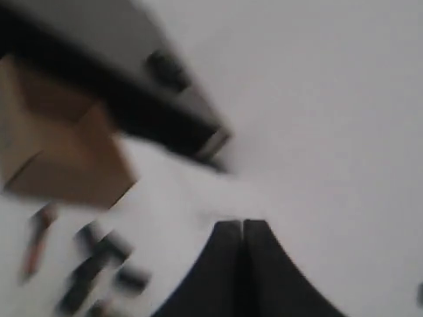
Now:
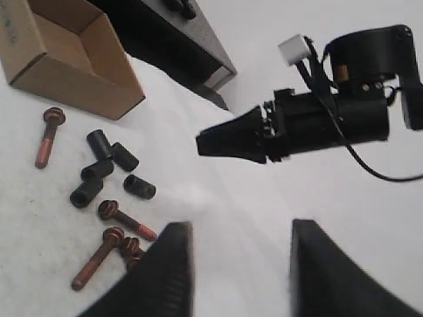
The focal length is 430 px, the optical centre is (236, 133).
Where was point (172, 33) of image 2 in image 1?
[165, 108]
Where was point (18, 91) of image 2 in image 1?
[9, 197]
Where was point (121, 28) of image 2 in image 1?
[115, 109]
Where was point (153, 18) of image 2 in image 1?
[145, 97]
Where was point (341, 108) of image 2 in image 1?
moved
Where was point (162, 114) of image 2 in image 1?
[159, 191]
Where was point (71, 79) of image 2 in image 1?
[62, 175]
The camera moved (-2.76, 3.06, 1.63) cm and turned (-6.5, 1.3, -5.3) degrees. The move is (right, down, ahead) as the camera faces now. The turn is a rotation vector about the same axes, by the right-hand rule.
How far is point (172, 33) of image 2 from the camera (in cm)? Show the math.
Match in image 1: (165, 108)
Lens distortion: small
Without the rotation = (165, 108) rotated by (6.5, -1.3, 5.3) degrees = (159, 51)
Parallax in y = 51 - 33 = 18 px
Pixels from centre = 51 - 133 = -82 px
Depth = (focal length * move down - pixels from centre * move ahead) / parallax = (430 * 3.06 - (-82) * 1.63) / 18 = (1315.8 - (-133.66)) / 18 = 1449.46 / 18 = 80.5 cm
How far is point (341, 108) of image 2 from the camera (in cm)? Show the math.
Match in image 1: it moved, so can't triangulate
Estimated depth: about 37.5 cm
